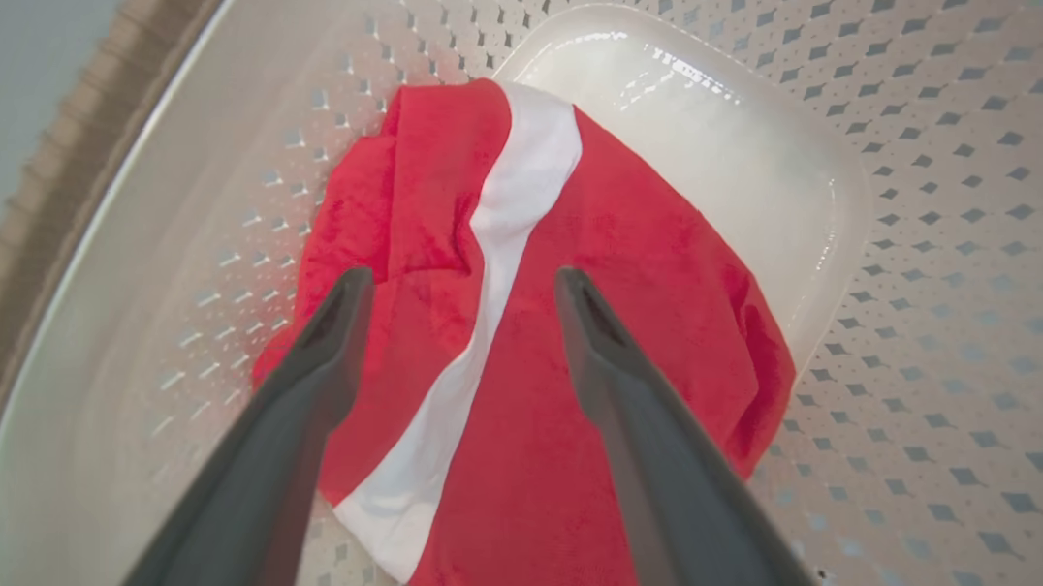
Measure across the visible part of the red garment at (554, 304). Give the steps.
Physical size: about 17.5 cm
Edges: (348, 527), (666, 184)
Apparent size = sqrt((666 - 348)^2 + (527 - 184)^2) = 468 px
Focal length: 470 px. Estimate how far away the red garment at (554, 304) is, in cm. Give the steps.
Distance from the camera = focal length * physical size / apparent size = 470 * 17.5 / 468 = 17.6 cm
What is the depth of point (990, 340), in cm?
13.4
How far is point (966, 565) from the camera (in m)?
0.11
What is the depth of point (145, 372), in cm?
13.6
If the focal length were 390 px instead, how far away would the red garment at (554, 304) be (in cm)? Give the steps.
Distance from the camera = focal length * physical size / apparent size = 390 * 17.5 / 468 = 14.6 cm
